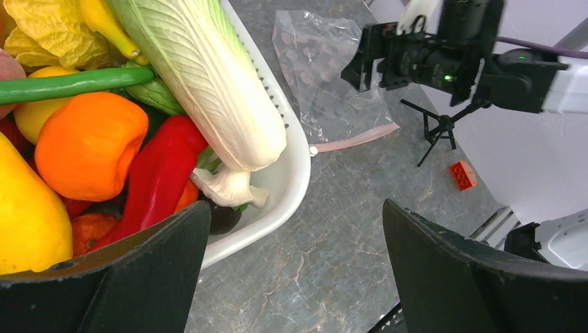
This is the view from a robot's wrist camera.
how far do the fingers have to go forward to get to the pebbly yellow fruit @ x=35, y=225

1.2 centimetres

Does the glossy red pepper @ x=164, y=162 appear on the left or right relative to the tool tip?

left

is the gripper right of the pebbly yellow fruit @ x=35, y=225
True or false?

true

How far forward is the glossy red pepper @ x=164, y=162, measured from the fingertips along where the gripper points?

8.3 centimetres

